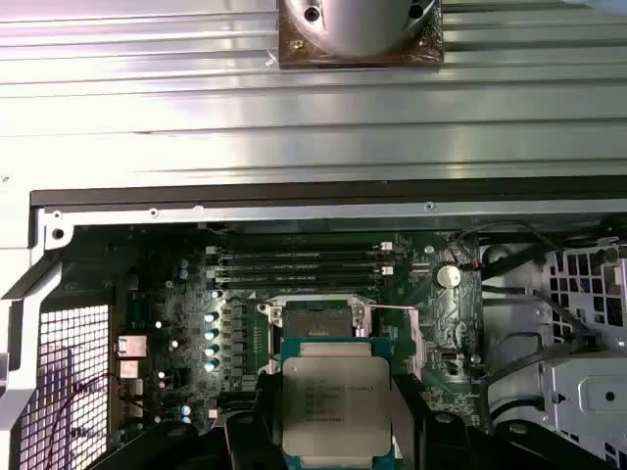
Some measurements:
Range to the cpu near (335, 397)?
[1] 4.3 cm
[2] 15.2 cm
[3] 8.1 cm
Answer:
2
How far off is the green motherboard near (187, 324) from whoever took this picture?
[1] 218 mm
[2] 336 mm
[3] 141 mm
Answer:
2
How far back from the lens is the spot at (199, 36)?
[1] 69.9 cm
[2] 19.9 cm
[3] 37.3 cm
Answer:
3
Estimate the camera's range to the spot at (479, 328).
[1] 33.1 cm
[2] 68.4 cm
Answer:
1
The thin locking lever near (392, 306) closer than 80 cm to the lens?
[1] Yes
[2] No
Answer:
1
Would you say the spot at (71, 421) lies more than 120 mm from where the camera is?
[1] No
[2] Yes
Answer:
2
